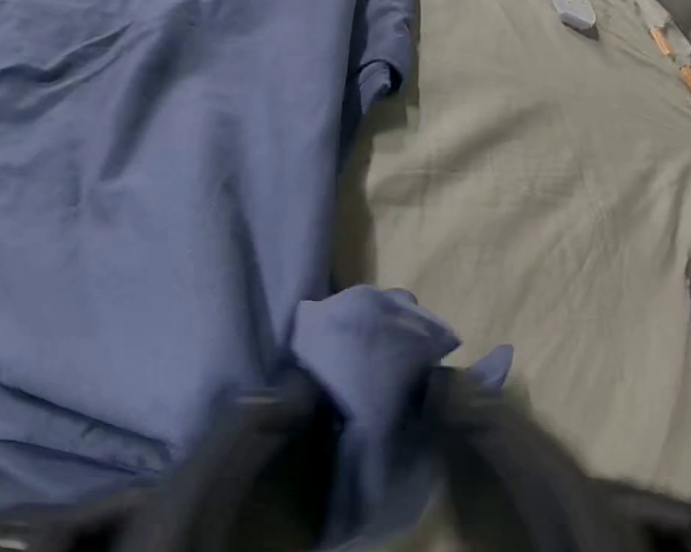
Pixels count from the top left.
Input: Please tell me the depth of pixel 386,274 as seen from the camera.
Output: About 0.192 m.
Input: Guess how far pixel 641,364 is from the lens.
Output: About 0.195 m.
Input: Estimate depth: pixel 424,235.
Output: About 0.205 m.
Input: Give the 3D distance separating pixel 484,31 and pixel 109,454.
Output: About 0.384 m.
Input: Determine the additional camera distance of pixel 351,265 over pixel 109,454.
Output: About 0.057 m.
Input: Estimate depth: pixel 129,370.
Output: About 0.140 m.
